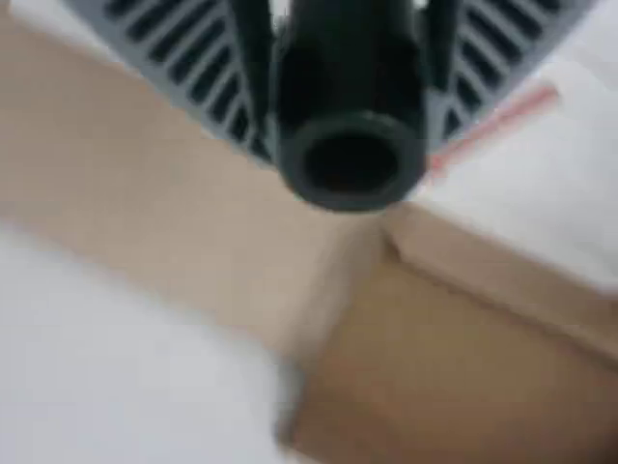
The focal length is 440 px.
> Depth reading at the dark hollow sleeve seen at (352, 159), in m?
Around 0.085 metres
> Give the depth of pixel (152, 29) relative to the camera. (in m)
Around 0.061 metres
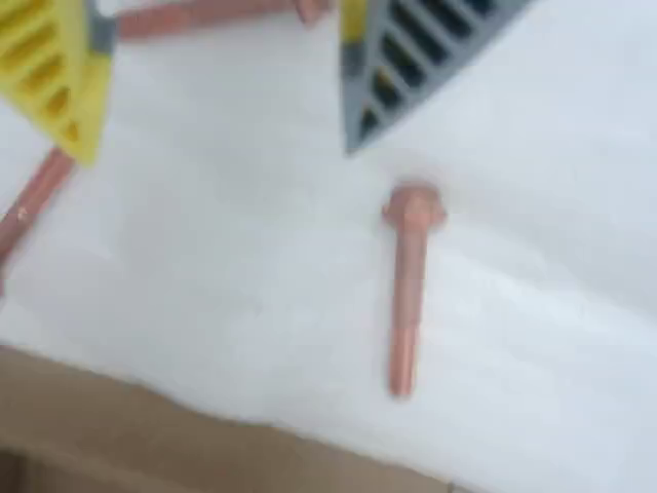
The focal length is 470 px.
> Depth reading at pixel (195, 326), in m?
Around 0.197 metres
> Give the depth of pixel (169, 304) relative to the camera. (in m)
Around 0.197 metres
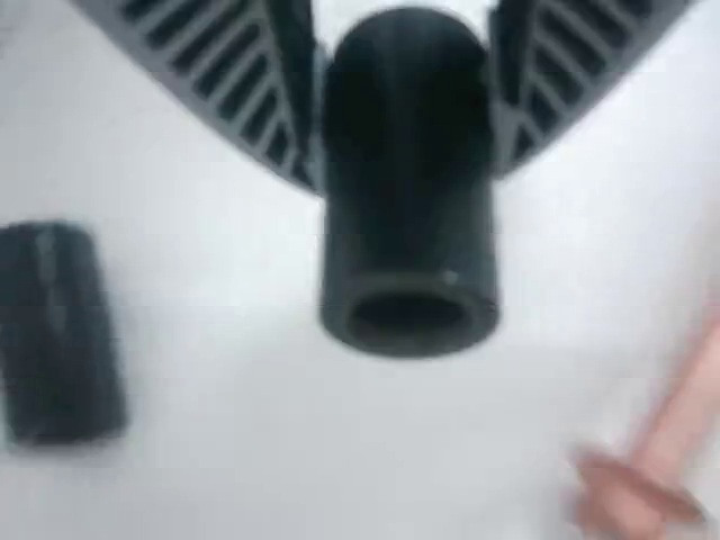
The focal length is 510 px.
> Depth reading at the black sleeve seen at (407, 225), in m?
Around 0.098 metres
> Give the depth of pixel (314, 123) relative to the camera. (in m)
Around 0.119 metres
